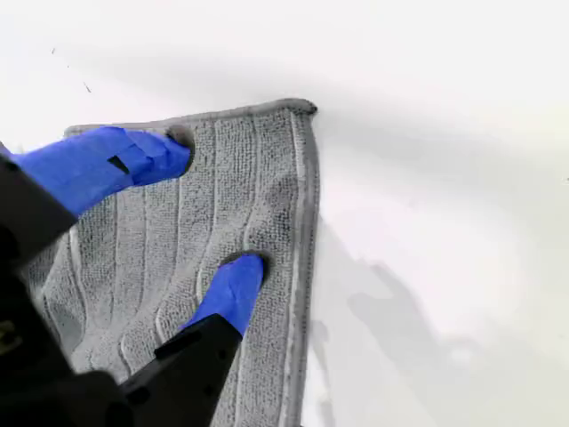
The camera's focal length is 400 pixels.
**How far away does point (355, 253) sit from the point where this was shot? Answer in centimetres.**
about 15.9cm

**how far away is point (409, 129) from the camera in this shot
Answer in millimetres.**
about 146mm

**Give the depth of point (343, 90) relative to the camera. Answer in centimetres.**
about 15.6cm

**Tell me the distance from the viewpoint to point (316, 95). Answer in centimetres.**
about 16.2cm

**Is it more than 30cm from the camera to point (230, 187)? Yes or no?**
no

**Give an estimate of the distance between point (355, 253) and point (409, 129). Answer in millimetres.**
about 51mm

